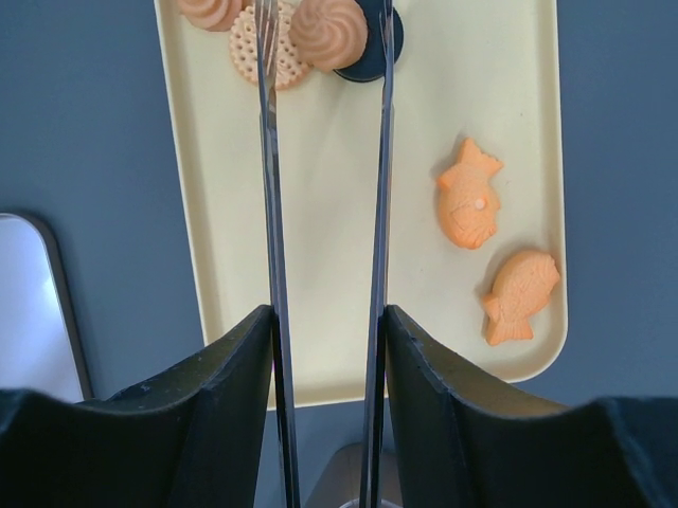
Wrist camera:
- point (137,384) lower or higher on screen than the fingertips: lower
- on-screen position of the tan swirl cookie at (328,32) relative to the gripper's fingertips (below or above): above
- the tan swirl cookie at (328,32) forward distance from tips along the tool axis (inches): 5.9
